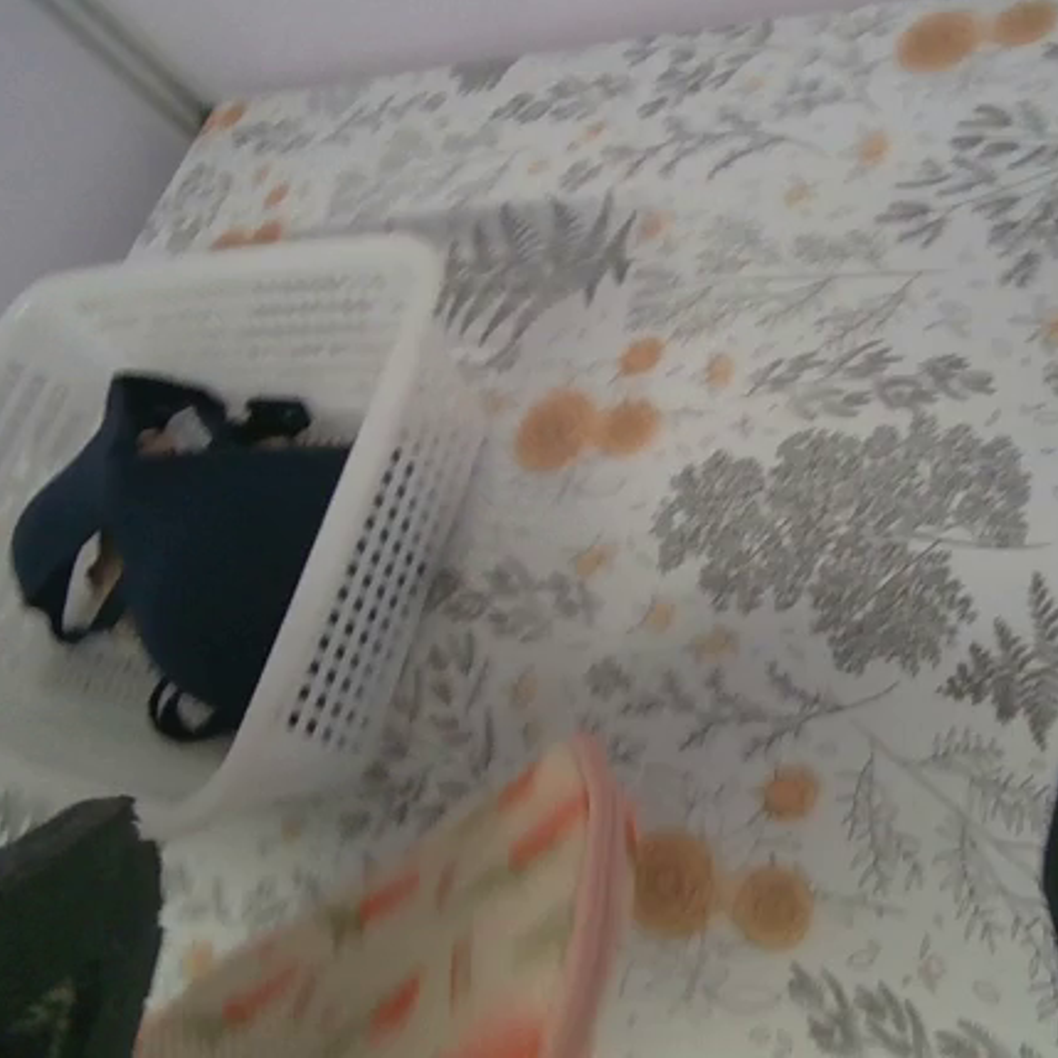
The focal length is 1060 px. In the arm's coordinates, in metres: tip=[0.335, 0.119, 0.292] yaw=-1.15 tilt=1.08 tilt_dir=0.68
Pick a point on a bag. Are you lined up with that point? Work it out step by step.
Bag: at (447, 965)
Going straight down, the gripper lands: below the picture
Error right in the picture ≈ -0.109 m
Error up in the picture ≈ 0.013 m
Picture right, in the arm's axes = (cos(yaw), sin(yaw)) = (cos(-1.15), sin(-1.15)) = (0.408, -0.913)
Picture up, in the arm's axes = (-sin(yaw), cos(yaw)) = (0.913, 0.408)
Move = error right × picture right + error up × picture up = -0.109 × (0.408, -0.913) + 0.013 × (0.913, 0.408) = (-0.033, 0.105) m
New position = tip + move = (0.335, 0.119) + (-0.033, 0.105) = (0.302, 0.224) m
Length of the move = √((-0.033)² + 0.105²) = 0.110 m
Lined up (within 0.02 m)? 0.110 ≥ 0.02, so no
